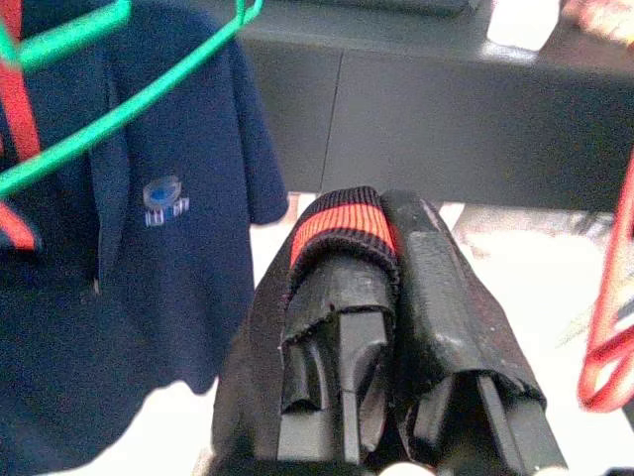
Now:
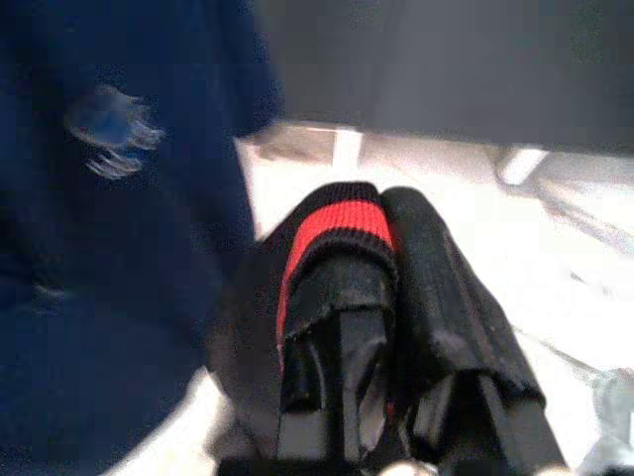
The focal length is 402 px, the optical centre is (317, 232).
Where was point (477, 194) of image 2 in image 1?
hidden
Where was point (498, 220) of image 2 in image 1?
hidden
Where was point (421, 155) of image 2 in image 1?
hidden
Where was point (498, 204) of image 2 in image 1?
hidden
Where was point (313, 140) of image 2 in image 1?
hidden
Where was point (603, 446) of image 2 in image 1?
hidden
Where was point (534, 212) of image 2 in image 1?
hidden
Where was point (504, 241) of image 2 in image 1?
hidden
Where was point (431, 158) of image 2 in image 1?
hidden
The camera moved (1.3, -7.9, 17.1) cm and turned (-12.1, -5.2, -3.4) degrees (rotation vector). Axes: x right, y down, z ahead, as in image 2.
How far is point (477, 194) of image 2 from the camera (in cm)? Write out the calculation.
Match in image 1: hidden, so can't triangulate
Depth ≈ 88.7 cm
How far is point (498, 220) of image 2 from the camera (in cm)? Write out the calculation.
Match in image 1: hidden, so can't triangulate
Depth ≈ 86.2 cm
